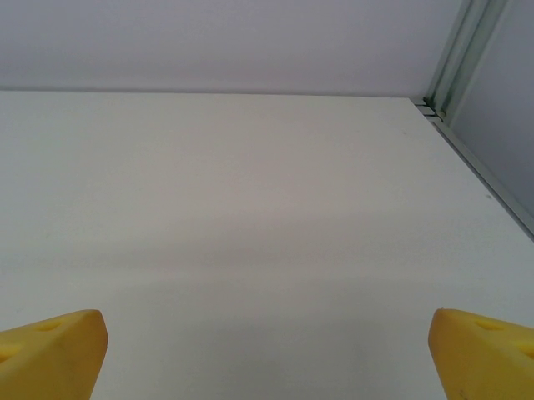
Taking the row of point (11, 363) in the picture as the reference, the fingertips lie above it.
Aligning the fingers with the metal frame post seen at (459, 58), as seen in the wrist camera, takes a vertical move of 2.2 inches up.
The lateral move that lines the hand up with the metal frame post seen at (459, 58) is 9.1 inches to the right.
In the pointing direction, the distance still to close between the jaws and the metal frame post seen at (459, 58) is 14.3 inches.
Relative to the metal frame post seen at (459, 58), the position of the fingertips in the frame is lower.
